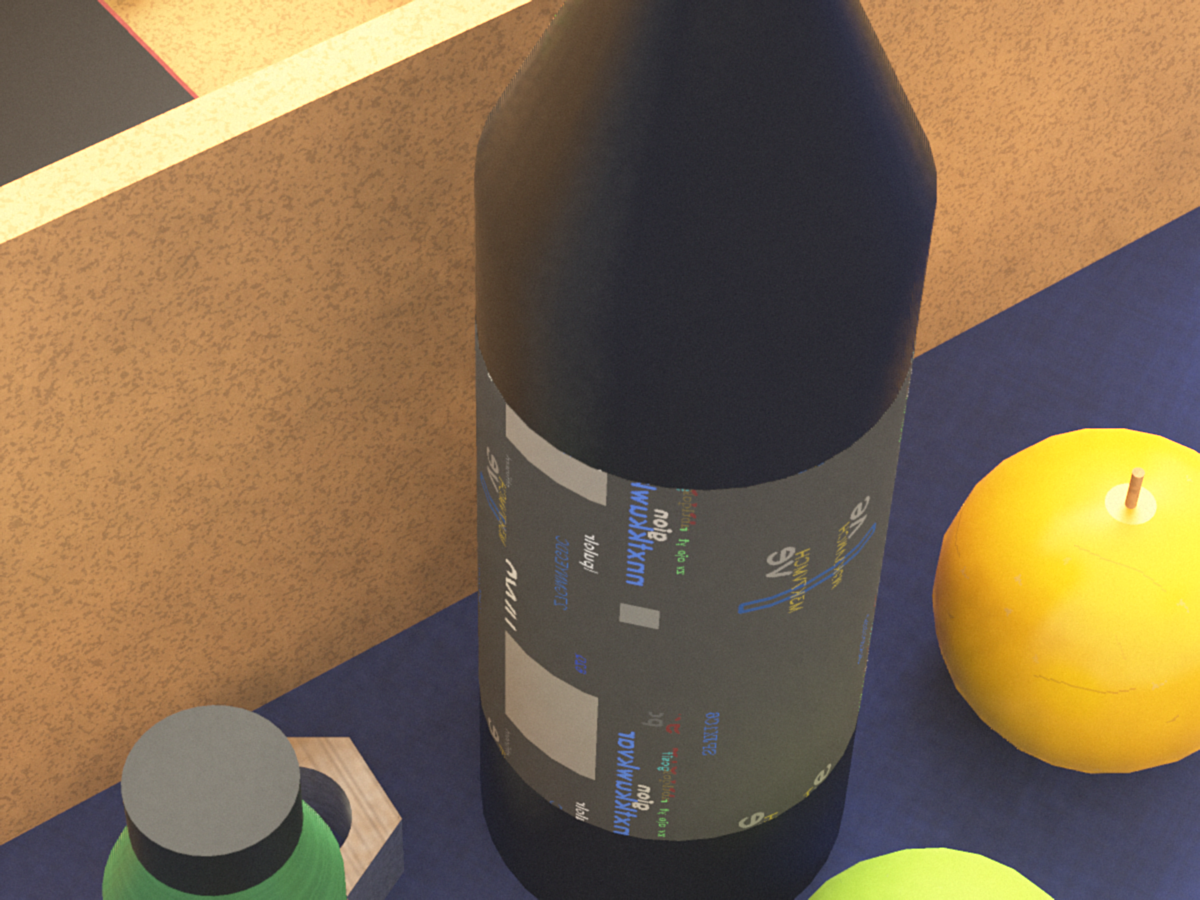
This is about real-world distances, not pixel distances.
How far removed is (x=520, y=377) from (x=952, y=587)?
0.152 meters

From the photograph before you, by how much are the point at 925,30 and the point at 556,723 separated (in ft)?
0.541

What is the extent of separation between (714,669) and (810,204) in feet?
0.361

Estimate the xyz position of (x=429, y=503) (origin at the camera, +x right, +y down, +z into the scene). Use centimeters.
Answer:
(-3.5, 1.1, 67.7)

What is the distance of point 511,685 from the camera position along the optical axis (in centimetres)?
61.6

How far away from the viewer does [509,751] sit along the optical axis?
0.634m

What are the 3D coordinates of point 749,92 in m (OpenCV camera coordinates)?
(0.023, -0.054, 0.493)

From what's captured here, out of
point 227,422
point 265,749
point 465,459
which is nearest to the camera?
point 265,749

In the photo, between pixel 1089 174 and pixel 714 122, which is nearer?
pixel 714 122

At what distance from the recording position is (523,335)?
0.532m

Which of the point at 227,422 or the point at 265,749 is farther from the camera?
the point at 227,422

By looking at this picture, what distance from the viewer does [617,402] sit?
0.528 m

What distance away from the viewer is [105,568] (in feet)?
2.052

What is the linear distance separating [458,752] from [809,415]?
180 millimetres

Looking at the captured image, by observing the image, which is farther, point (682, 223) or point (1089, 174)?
point (1089, 174)

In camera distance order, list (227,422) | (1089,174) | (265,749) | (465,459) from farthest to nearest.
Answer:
(1089,174) → (465,459) → (227,422) → (265,749)

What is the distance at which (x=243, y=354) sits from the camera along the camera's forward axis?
0.605 meters

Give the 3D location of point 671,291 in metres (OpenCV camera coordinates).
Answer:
(0.011, -0.025, 0.509)

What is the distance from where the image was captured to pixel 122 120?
782 mm

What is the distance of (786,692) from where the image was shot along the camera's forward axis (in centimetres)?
59.7

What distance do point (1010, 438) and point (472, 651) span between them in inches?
5.31

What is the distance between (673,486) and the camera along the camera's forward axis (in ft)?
1.775
